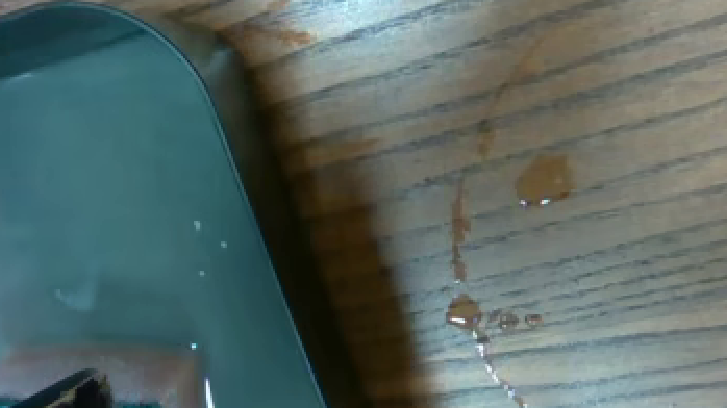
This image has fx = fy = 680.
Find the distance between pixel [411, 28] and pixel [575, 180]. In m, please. Roughly 0.054 meters in a straight line.
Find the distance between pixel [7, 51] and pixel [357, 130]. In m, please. Roughly 0.083 meters in a straight line.
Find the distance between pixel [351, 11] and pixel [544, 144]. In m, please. Roughly 0.056 meters in a straight line.
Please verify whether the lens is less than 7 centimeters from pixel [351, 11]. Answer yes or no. No.
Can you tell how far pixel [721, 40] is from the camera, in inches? 5.7 inches.
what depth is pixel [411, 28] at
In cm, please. Pixel [411, 28] sits about 15.5 centimeters away.
